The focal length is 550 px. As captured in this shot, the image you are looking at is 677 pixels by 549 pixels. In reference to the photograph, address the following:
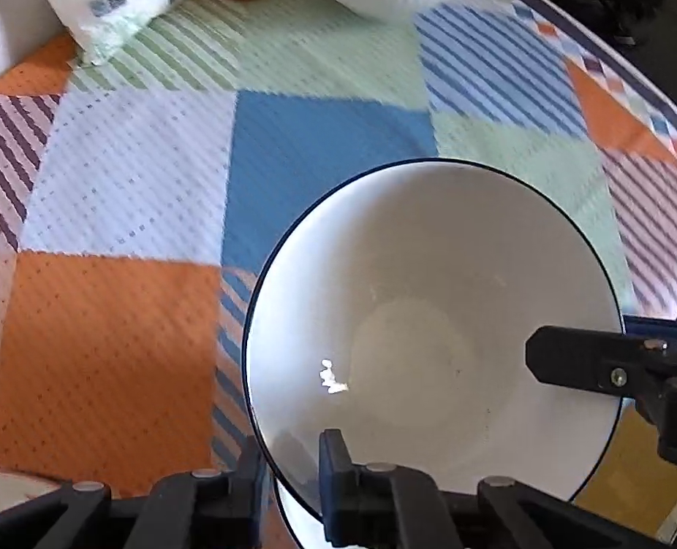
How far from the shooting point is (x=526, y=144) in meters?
0.349

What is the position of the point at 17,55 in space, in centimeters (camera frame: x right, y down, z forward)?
(-23.4, -17.1, 33.5)

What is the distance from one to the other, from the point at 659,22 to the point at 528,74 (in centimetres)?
32.2

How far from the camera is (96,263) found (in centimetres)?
28.6

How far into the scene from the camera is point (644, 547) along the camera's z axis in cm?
6.5

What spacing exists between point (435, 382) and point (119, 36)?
31.2 centimetres

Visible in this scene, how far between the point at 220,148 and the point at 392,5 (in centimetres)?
15.3

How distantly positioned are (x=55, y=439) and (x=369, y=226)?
202 millimetres

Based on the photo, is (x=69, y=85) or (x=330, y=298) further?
(x=69, y=85)

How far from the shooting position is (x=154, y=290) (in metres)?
0.283

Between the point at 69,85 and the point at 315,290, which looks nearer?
the point at 315,290

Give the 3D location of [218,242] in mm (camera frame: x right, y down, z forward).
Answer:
(-66, -18, 298)

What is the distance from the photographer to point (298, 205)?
311 millimetres

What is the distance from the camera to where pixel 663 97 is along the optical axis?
395 millimetres

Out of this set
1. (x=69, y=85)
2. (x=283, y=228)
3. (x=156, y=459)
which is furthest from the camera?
(x=69, y=85)

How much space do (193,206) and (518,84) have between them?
0.248 metres

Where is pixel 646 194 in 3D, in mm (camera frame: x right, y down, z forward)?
(223, -61, 349)

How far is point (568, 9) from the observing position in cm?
45.2

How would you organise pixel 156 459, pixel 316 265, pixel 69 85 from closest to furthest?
pixel 316 265
pixel 156 459
pixel 69 85

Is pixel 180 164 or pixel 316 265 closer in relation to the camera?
pixel 316 265

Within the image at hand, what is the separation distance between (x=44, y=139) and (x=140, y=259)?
118 mm

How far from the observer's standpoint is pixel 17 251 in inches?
11.13

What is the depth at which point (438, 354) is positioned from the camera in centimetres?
17.3
